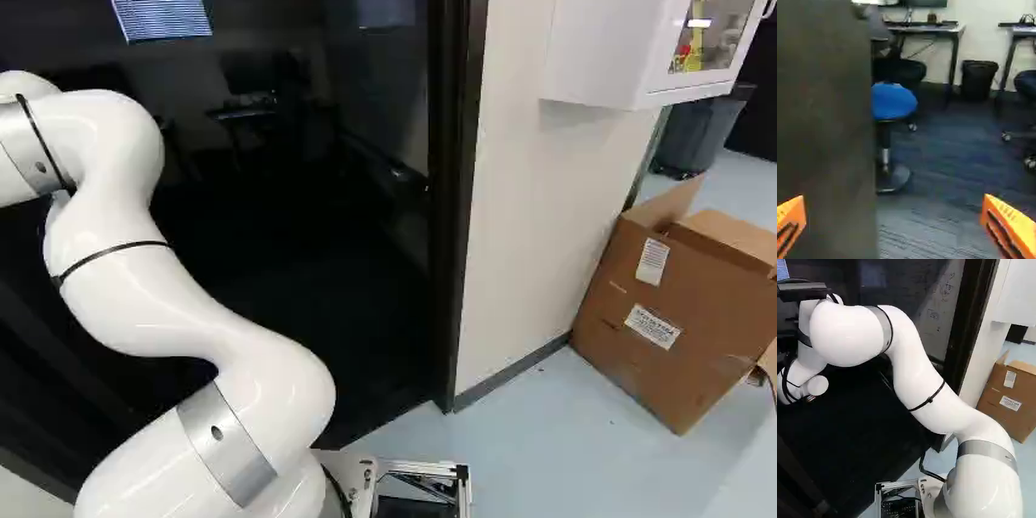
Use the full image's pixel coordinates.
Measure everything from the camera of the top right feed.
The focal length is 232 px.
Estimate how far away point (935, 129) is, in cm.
206.4
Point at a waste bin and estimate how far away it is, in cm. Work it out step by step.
Position in the image: (978, 79)
Edges: (961, 80), (992, 82)
Apparent size = sqrt((992 - 961)^2 + (82 - 80)^2) = 31 px
Actual size: about 33.1 cm
Distance from the camera = focal length * actual size / apparent size = 232 * 33.1 / 31 = 247.7 cm
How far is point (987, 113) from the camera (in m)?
2.336
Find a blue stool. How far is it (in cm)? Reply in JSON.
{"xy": [892, 103], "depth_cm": 111.4}
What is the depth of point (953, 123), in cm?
216.0
